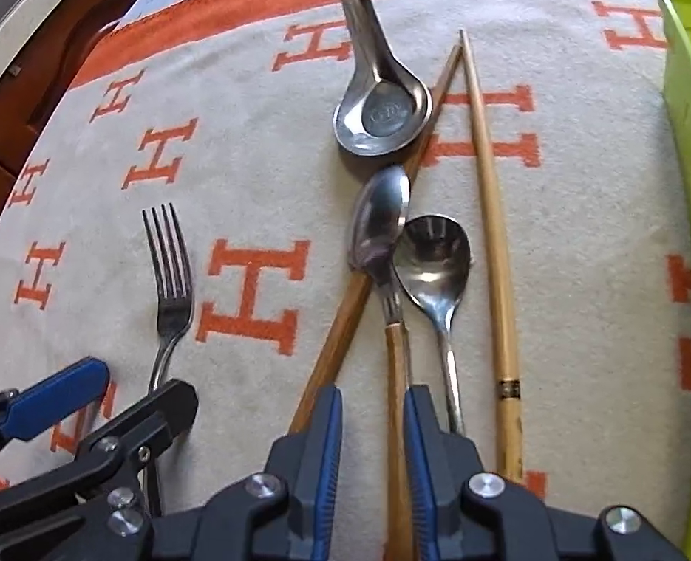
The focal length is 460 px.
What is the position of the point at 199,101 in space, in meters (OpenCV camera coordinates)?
(-0.088, -0.106, 0.244)

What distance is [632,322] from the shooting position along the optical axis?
119mm

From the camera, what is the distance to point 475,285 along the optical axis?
0.469 ft

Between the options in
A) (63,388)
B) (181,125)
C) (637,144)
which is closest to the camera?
(637,144)

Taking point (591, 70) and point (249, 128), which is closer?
point (591, 70)

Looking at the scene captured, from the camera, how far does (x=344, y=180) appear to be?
17.9cm

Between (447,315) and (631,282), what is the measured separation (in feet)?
0.203

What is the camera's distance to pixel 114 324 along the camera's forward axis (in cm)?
19.6

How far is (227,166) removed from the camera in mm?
209

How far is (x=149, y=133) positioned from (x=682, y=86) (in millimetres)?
274

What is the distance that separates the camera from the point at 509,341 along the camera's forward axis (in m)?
0.126

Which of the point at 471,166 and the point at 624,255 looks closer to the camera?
the point at 624,255

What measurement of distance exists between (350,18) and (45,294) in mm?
230

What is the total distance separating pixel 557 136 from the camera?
153mm

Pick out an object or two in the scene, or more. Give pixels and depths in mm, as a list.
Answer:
- fork (170, 281): 189 mm
- steel soup spoon (380, 113): 181 mm
- pale chopstick (494, 246): 141 mm
- wooden-handled spoon (395, 364): 138 mm
- metal spoon (435, 260): 143 mm
- brown chopstick (341, 325): 151 mm

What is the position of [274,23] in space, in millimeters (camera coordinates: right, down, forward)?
(-47, -164, 254)

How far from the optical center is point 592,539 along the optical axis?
0.064 meters

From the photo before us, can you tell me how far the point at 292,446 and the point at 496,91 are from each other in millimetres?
158
